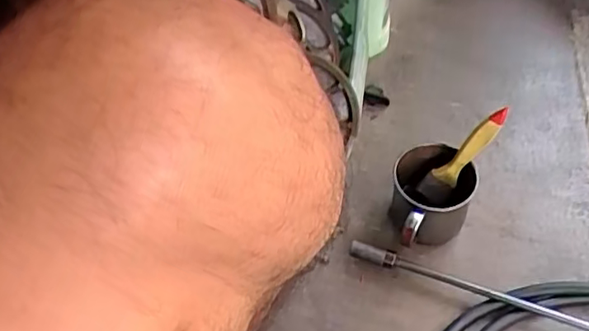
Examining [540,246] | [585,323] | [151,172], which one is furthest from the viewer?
[540,246]

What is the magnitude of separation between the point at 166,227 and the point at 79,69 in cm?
4.8

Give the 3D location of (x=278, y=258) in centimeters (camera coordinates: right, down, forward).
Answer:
(-0.6, 3.2, 20.4)

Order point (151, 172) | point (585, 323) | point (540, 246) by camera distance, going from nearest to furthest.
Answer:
point (151, 172), point (585, 323), point (540, 246)

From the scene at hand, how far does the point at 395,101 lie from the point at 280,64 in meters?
0.585

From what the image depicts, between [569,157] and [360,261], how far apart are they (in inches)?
11.77

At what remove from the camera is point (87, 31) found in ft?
0.516

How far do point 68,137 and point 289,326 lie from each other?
1.620 ft

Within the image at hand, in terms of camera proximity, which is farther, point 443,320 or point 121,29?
point 443,320

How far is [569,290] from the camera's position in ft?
1.966

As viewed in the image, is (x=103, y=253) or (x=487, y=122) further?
(x=487, y=122)

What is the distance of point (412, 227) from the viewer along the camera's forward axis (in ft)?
1.950

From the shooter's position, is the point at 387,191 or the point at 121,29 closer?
the point at 121,29

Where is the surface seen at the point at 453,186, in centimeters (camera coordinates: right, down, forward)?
(17.1, 2.3, 63.3)

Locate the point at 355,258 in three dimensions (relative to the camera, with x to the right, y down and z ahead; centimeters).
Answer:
(6.5, 10.0, 63.1)

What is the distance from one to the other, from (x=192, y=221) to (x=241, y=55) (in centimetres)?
5.1

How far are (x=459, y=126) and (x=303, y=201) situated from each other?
1.980 feet

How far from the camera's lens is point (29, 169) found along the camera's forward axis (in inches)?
6.17

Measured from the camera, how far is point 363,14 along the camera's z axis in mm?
606

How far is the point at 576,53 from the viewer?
2.785 feet

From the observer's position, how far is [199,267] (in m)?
0.184

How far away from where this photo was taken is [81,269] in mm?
165

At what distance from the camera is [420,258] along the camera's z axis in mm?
656
